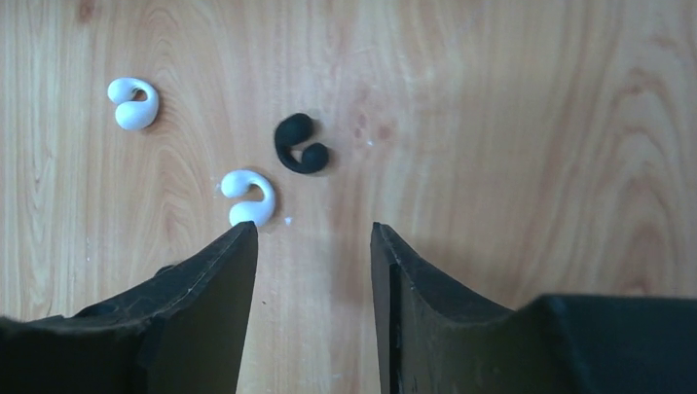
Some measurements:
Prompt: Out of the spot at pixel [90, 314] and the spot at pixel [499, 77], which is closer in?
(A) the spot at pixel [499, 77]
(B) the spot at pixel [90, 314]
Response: (B)

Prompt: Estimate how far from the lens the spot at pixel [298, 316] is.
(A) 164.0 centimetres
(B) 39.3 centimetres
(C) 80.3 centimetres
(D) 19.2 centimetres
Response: (D)

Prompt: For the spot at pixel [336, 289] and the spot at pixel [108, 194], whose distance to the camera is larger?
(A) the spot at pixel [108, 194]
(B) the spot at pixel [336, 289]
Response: (A)

